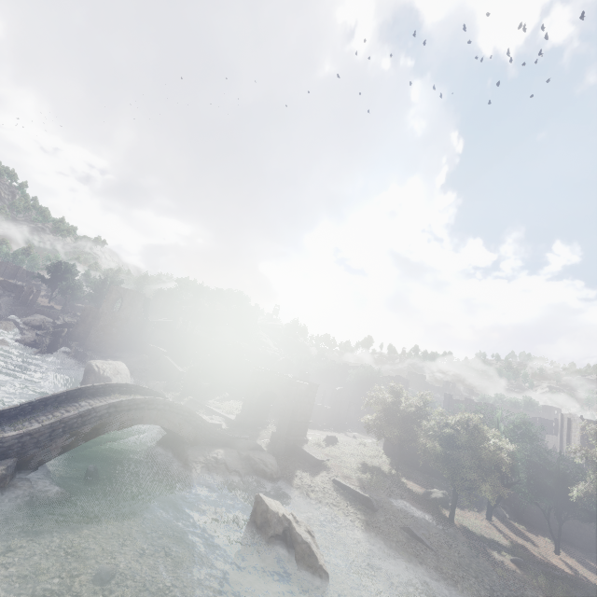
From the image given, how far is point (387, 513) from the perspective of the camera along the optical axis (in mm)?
21859

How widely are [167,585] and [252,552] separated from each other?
4.46 m

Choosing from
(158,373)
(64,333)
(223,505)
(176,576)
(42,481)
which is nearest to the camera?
(176,576)

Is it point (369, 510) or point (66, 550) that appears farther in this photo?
point (369, 510)

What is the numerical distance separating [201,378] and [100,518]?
121 feet

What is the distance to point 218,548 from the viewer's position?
50.4ft

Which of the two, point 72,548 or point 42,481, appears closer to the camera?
point 72,548

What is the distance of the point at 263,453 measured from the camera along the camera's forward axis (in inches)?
976

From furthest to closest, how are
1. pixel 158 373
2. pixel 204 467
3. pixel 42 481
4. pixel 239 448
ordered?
1. pixel 158 373
2. pixel 239 448
3. pixel 204 467
4. pixel 42 481

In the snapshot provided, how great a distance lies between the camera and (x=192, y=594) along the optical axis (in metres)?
12.0

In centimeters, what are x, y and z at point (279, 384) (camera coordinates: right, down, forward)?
(-200, 903, 3125)

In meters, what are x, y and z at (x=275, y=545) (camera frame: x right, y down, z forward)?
(-1.16, 12.57, 15.20)

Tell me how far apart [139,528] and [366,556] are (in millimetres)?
12706

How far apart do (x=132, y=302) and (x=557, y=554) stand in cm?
5952

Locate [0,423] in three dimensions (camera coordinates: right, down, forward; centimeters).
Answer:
(-1605, 671, 1608)

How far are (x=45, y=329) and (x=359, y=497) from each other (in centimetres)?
5954

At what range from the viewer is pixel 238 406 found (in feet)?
125

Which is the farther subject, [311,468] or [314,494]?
[311,468]

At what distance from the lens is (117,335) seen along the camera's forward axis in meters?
50.0

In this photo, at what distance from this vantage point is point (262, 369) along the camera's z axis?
3362cm

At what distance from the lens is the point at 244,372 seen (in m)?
47.4

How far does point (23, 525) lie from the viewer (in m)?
12.3

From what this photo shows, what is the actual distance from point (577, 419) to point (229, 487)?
4540 cm
